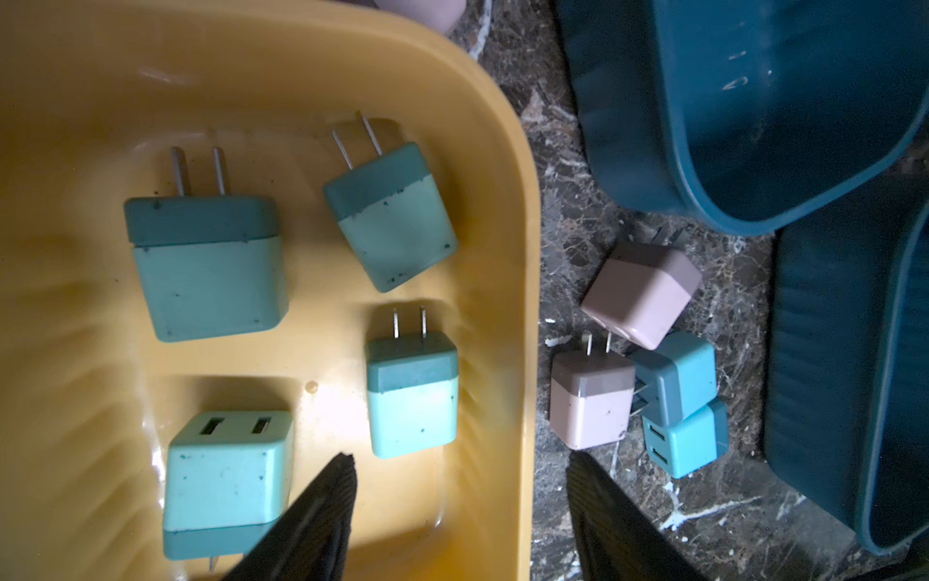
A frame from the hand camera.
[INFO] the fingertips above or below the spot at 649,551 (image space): above
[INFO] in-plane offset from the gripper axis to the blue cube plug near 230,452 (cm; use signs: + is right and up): (-8.8, -2.3)
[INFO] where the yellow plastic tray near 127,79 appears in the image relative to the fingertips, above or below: above
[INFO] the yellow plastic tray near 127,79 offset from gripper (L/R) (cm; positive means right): -9.9
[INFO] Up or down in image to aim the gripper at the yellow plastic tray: up
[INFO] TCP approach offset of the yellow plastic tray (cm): 5.0
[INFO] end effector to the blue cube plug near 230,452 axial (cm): 2.2
